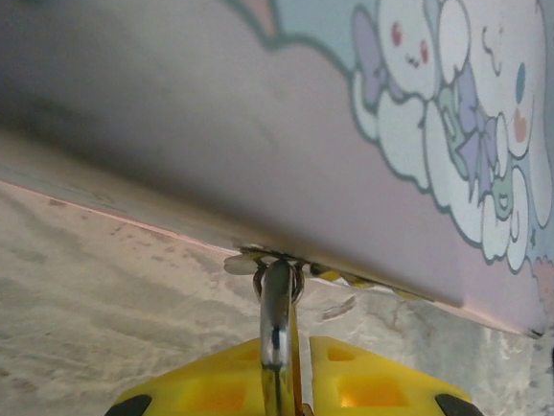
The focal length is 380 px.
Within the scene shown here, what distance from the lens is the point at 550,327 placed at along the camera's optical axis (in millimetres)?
540

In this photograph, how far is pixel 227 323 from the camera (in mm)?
117

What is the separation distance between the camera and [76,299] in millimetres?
86

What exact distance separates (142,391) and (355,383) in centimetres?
3.8

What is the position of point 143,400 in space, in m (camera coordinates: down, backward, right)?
(0.032, -0.062, -0.022)

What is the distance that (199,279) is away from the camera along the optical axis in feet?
0.36

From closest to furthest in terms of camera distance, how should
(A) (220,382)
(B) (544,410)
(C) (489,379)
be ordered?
(A) (220,382)
(C) (489,379)
(B) (544,410)

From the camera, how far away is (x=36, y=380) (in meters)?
0.08

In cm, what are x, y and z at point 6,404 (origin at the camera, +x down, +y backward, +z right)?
(4.0, -7.7, -5.6)

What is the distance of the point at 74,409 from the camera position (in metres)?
0.09

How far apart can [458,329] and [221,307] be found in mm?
222

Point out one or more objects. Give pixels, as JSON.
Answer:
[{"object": "pastel cartoon tin", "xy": [376, 130]}]

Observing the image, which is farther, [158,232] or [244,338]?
[244,338]

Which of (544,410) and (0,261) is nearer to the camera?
(0,261)

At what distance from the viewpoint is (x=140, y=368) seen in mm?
97

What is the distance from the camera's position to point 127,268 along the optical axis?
0.09 m

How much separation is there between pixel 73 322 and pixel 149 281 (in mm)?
20
